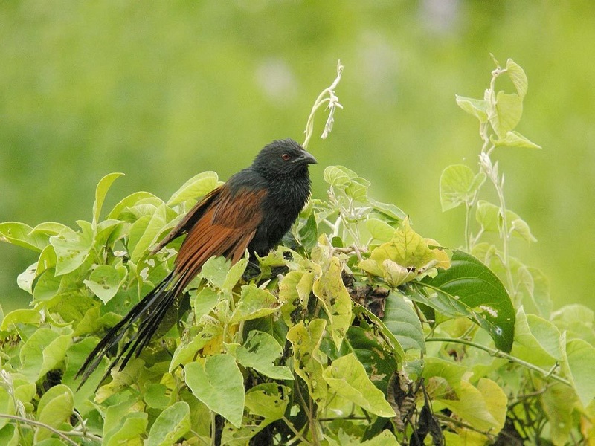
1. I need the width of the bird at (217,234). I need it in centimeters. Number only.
9
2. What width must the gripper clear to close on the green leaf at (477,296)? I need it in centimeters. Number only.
7
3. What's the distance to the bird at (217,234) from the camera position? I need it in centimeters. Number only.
130
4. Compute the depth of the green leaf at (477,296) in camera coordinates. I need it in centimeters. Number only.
113
